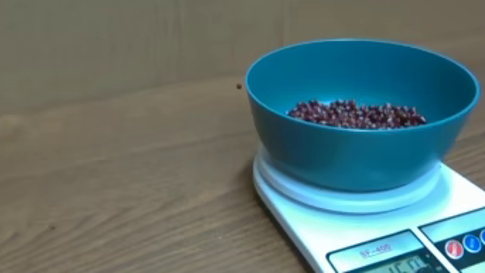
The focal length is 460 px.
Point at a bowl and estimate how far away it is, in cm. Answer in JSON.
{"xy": [368, 71], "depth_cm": 41.4}
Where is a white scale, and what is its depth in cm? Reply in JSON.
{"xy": [368, 235], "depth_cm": 31.4}
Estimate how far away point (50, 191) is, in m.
0.43
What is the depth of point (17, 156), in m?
0.49
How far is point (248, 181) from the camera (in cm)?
41.8
